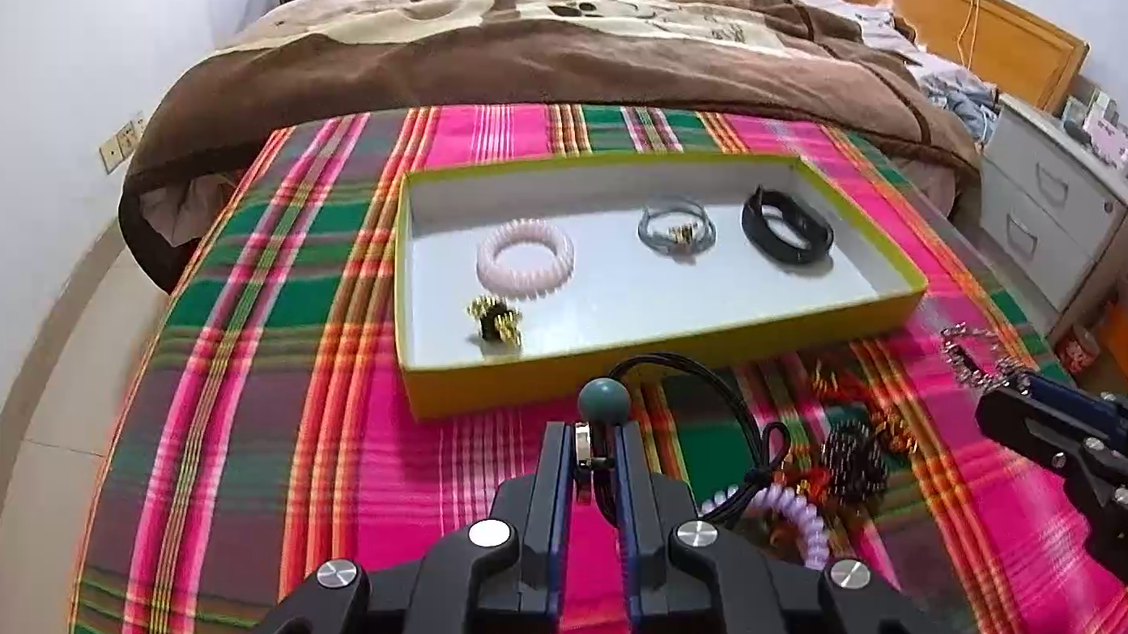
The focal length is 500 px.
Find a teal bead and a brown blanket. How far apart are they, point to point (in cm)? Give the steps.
Teal bead: at (603, 400), depth ≈ 12.2 cm
Brown blanket: at (388, 38), depth ≈ 70.8 cm
Difference in the image plane ≈ 60.1 cm
Depth difference = 70.8 − 12.2 = 58.6 cm
Total distance = √(difference in the image plane² + depth difference²) = √(60.1² + 58.6²) = 83.9 cm
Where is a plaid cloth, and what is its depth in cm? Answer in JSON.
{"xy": [270, 448], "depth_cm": 17.0}
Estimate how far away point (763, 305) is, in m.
0.262
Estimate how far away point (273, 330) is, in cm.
21.5
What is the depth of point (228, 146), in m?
0.572
